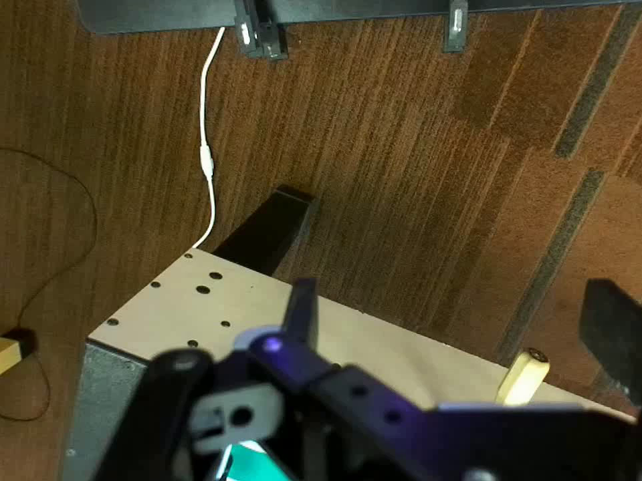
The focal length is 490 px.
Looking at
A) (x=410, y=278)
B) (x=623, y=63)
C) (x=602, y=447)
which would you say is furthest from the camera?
(x=410, y=278)

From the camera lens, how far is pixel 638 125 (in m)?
1.039

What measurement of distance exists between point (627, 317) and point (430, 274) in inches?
45.46

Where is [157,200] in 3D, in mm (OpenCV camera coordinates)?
(-452, -111, 1402)

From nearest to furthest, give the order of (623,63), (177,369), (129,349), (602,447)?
(602,447) → (177,369) → (129,349) → (623,63)

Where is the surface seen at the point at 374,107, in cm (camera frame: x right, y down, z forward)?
(12.6, -31.3, 114.6)

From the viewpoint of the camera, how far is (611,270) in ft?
3.821

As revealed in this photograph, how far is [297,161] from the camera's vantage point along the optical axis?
48.80 inches

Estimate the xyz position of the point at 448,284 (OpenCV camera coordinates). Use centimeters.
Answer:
(33.4, 11.7, 126.5)

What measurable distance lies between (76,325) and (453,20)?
1.566m

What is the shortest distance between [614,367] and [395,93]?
106.0cm

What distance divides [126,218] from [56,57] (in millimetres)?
445

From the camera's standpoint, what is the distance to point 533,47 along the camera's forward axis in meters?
1.026

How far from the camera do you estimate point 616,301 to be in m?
0.135

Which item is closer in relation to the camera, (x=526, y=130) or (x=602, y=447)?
(x=602, y=447)

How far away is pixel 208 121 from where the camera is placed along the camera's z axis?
126.0 centimetres

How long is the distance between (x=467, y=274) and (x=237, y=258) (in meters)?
0.644

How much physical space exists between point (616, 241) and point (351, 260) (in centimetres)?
65.4

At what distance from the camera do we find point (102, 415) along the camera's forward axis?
2.099 feet

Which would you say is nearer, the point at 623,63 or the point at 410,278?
the point at 623,63

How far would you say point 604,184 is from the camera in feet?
3.594

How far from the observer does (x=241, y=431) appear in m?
0.118
